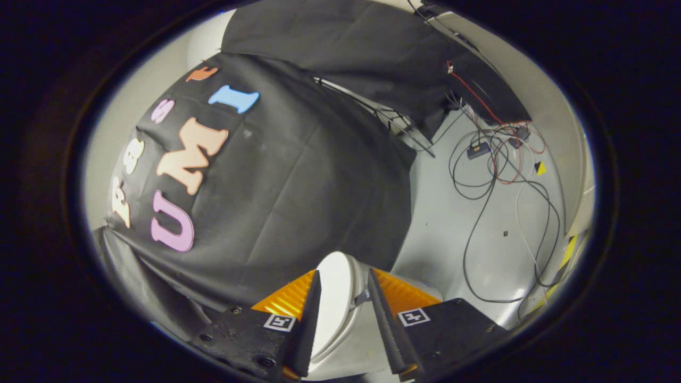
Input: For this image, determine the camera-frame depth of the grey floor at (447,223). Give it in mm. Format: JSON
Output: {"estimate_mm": 465}
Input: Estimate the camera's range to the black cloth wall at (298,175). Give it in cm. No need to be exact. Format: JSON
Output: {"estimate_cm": 62}
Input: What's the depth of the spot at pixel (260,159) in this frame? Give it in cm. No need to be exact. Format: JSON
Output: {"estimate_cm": 60}
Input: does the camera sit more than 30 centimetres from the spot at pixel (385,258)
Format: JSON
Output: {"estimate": true}
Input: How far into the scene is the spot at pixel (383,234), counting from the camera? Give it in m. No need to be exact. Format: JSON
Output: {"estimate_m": 0.67}
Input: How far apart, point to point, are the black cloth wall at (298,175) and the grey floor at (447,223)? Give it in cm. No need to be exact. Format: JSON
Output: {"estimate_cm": 56}
